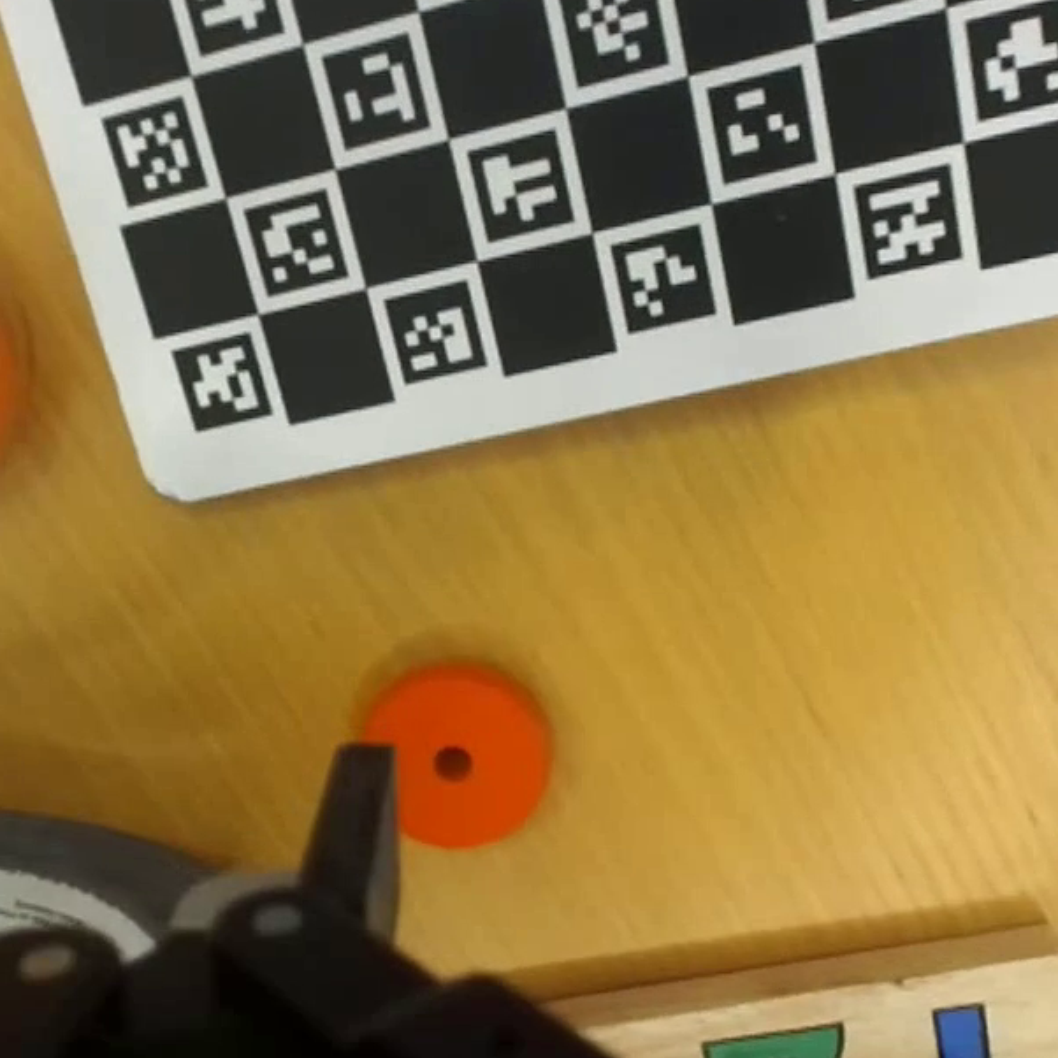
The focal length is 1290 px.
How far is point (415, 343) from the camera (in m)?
0.226
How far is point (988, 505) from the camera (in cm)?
23.7
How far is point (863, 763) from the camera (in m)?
0.253
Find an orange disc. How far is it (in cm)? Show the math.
Location: (492, 791)
Edges: (420, 665), (506, 837)
Size in the image = √((506 - 420)² + (837 - 665)²) = 192 px
Real size ≈ 3.8 cm
Depth = focal length × real size / size in the image = 1290 × 3.8 / 192 = 25.5 cm
